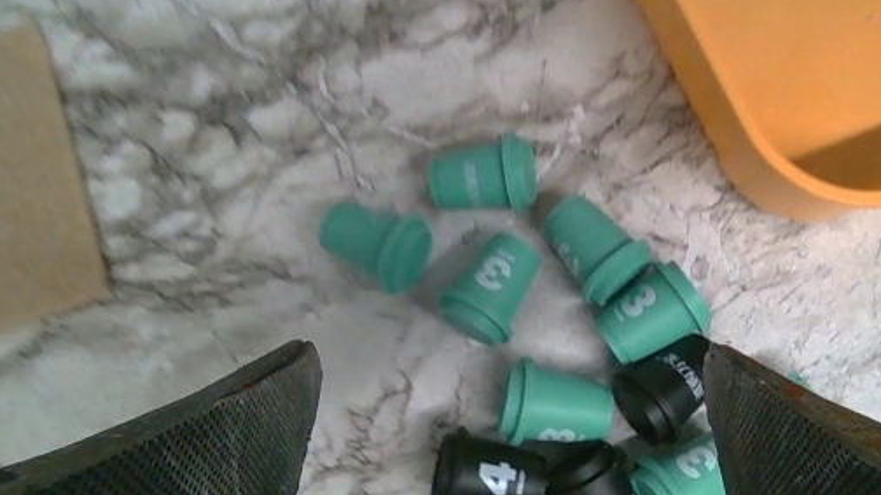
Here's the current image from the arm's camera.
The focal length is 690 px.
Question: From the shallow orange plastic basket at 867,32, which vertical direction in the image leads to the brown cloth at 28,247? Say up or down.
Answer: down

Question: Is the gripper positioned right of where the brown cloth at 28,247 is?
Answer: yes

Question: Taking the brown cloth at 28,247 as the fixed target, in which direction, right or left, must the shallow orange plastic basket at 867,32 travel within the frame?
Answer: left

